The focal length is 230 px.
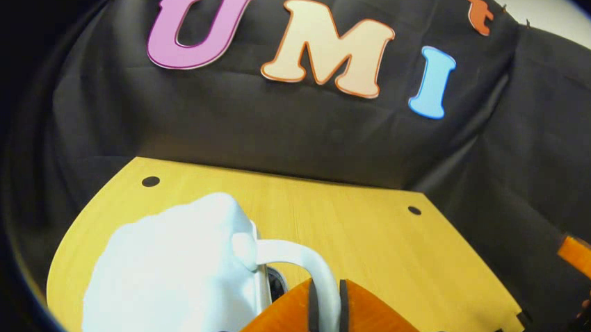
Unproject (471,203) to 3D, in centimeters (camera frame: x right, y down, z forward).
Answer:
(72.8, 16.0, 70.6)

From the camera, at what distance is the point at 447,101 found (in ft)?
1.94

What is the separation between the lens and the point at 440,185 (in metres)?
0.77

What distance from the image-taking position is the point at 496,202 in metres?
0.62

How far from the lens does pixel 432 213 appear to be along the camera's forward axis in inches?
25.62

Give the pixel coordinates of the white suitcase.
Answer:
[166, 295]

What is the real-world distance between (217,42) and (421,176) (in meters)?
0.82

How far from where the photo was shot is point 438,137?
0.66 m

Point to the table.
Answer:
[375, 233]

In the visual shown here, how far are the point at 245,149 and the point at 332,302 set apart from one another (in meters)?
0.58

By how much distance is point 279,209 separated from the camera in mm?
545

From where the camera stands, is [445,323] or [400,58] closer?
[445,323]

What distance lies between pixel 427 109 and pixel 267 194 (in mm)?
579

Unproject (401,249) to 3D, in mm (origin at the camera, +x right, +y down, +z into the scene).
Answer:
(258, 231, 467)

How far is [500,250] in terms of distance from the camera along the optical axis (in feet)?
1.98

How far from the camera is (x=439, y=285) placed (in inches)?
13.95

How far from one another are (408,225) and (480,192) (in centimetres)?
44.2

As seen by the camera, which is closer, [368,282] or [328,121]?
[368,282]

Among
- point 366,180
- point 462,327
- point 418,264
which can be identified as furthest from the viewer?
point 366,180
